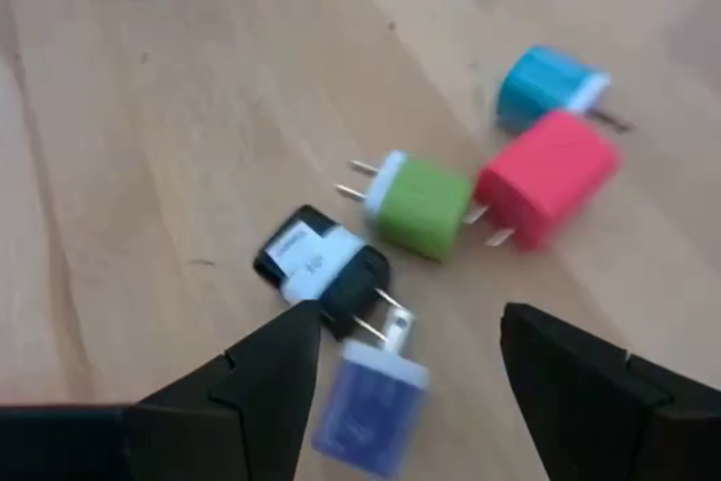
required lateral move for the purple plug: Left.
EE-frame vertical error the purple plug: Down by 1.2 in.
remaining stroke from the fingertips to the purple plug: 0.3 in.
